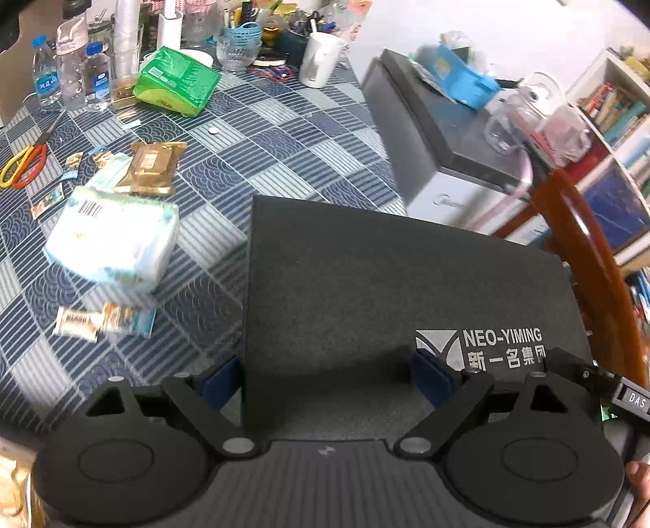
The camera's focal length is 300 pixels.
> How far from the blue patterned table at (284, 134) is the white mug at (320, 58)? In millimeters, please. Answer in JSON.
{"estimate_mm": 217}
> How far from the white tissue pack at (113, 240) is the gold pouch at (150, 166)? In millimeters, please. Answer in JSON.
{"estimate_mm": 121}
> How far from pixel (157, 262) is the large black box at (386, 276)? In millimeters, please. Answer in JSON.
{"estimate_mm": 242}
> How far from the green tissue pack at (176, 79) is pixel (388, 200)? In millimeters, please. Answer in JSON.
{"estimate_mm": 421}
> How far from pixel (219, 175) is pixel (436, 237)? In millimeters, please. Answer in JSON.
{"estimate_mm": 332}
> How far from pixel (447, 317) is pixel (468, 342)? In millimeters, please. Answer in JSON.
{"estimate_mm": 21}
